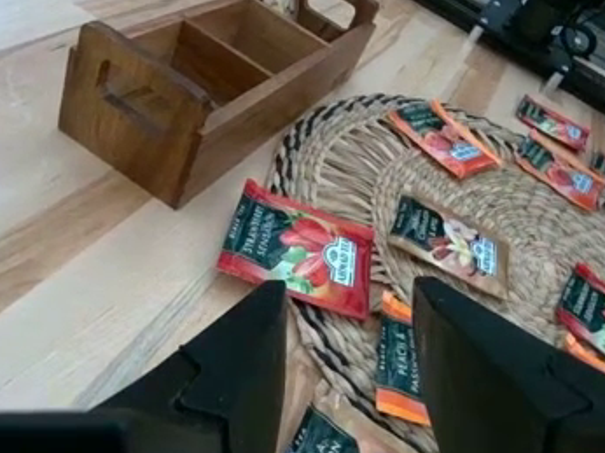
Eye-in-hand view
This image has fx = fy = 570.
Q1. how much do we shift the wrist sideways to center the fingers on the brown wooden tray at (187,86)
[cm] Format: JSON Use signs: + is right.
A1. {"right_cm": -6.1}

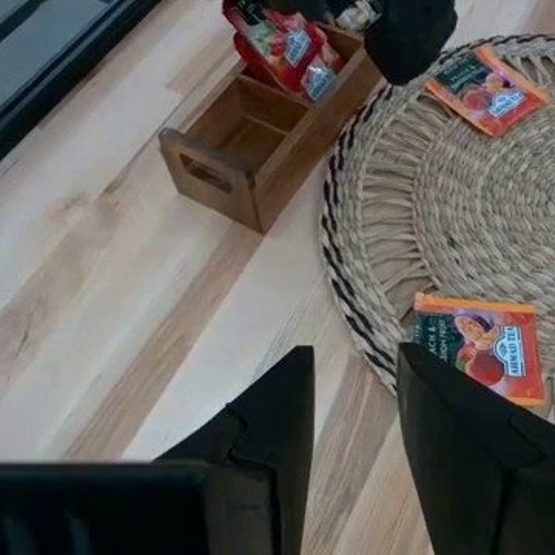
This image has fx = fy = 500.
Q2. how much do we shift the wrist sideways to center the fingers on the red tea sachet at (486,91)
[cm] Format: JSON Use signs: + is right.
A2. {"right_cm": 12.6}

